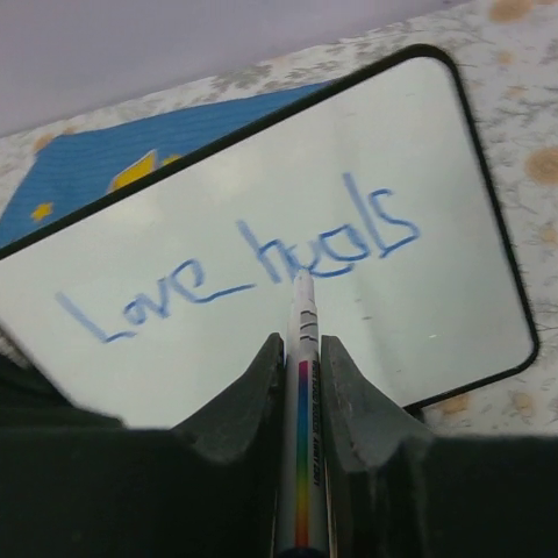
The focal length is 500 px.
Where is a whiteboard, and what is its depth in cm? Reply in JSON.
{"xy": [137, 295], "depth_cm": 29.0}
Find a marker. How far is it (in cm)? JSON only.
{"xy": [301, 520], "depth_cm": 8.3}
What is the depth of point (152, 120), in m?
0.611
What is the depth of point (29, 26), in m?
0.581
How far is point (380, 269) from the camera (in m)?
0.282
